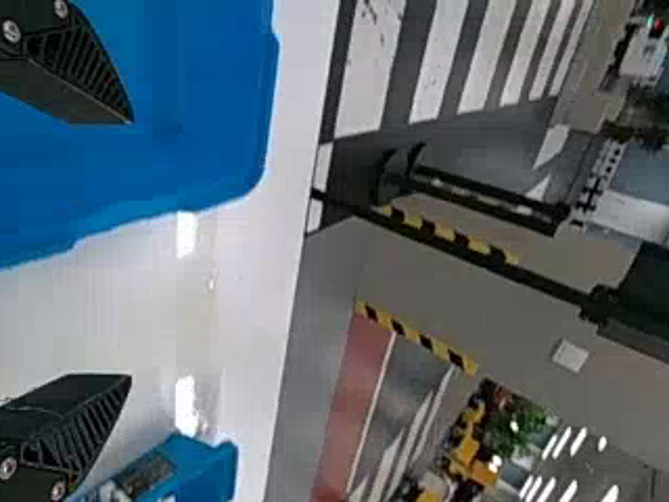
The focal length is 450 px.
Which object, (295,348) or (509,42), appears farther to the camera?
(509,42)

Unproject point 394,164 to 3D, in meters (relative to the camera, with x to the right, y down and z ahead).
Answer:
(0.321, -0.478, 2.527)

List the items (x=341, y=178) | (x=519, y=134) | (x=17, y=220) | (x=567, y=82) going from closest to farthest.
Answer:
1. (x=17, y=220)
2. (x=341, y=178)
3. (x=519, y=134)
4. (x=567, y=82)

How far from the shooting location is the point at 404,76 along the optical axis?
228.3 cm

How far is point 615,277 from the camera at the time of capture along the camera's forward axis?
2326 millimetres

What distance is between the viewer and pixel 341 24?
1.707m

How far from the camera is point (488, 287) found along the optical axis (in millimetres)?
2387

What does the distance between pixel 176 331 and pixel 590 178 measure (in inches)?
489.28

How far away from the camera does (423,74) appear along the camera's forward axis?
2452 millimetres

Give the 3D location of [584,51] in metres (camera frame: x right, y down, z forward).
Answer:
(3.064, -2.470, 5.815)

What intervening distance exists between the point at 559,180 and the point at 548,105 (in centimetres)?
370.7

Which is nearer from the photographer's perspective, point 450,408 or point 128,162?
point 128,162

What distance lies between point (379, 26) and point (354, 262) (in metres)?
1.247

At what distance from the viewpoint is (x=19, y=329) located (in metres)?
0.321

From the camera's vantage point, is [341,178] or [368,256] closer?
[341,178]

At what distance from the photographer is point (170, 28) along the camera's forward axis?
0.325 metres

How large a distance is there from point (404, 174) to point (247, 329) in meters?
2.219

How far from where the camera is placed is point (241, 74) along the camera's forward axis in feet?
1.083

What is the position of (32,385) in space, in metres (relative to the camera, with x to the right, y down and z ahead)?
(-0.247, 0.111, 0.348)

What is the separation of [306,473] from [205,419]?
10.939ft

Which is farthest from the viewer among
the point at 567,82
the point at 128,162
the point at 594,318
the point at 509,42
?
the point at 567,82

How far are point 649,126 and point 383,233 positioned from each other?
10563 mm

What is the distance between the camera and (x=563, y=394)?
7.596ft
